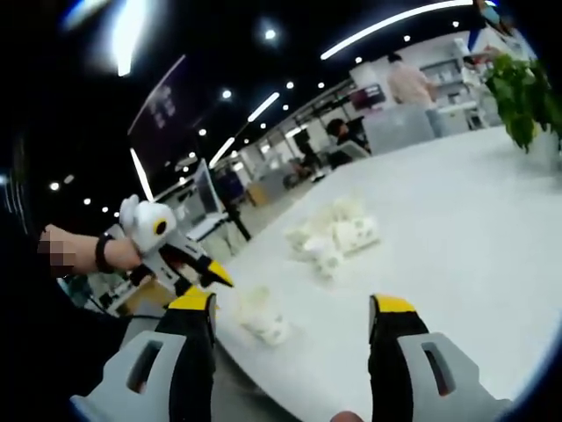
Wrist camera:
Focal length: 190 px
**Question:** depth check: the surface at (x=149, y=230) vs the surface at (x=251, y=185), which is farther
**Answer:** the surface at (x=251, y=185)

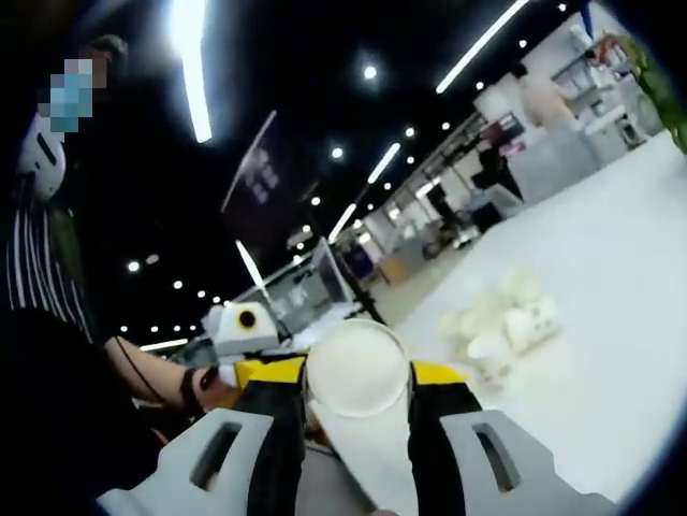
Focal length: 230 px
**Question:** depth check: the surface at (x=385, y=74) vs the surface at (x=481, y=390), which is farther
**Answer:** the surface at (x=385, y=74)

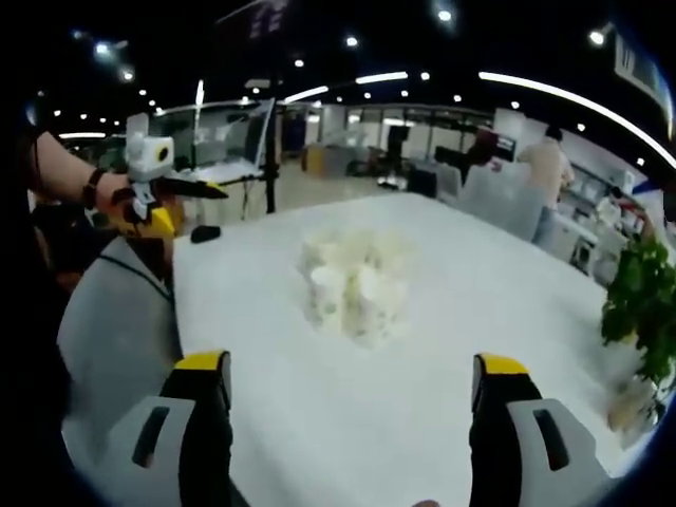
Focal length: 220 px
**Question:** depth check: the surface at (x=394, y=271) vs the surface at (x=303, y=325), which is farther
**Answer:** the surface at (x=394, y=271)

